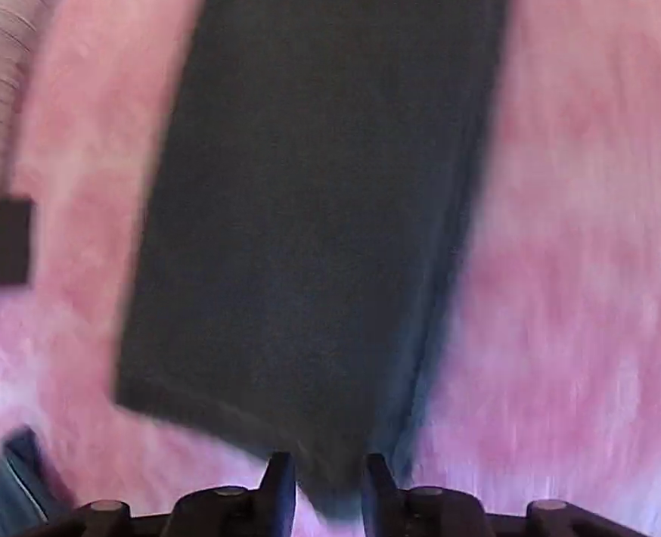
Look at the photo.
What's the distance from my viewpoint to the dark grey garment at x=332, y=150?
~0.209 m
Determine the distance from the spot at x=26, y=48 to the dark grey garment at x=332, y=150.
~0.422 m
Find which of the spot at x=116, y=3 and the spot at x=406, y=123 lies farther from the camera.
The spot at x=116, y=3
